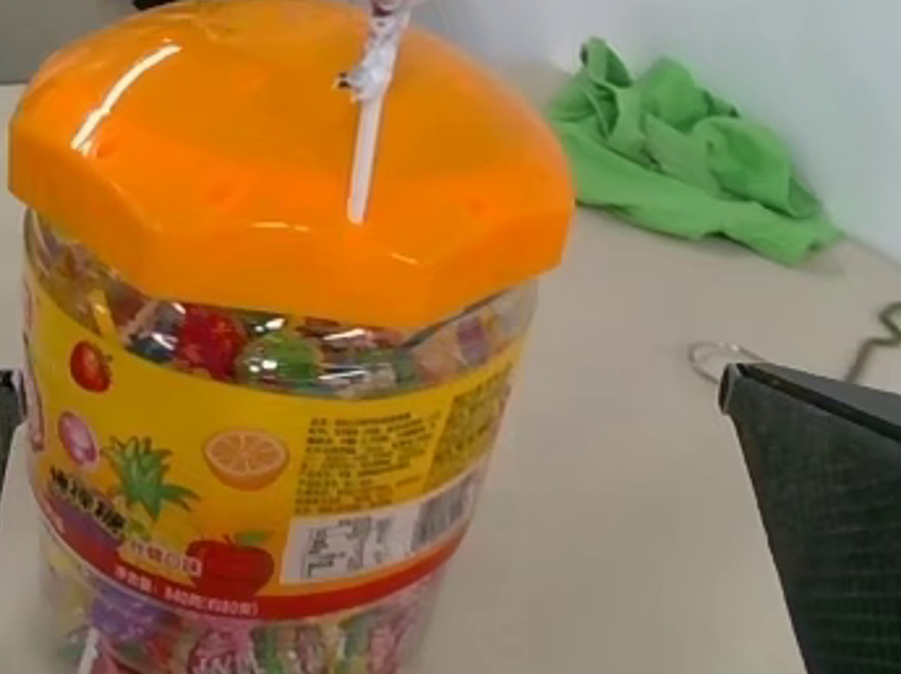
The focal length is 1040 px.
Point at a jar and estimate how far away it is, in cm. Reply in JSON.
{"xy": [270, 380], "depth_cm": 23.3}
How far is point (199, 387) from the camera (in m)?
0.234
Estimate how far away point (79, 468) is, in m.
0.261
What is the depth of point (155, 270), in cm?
21.8
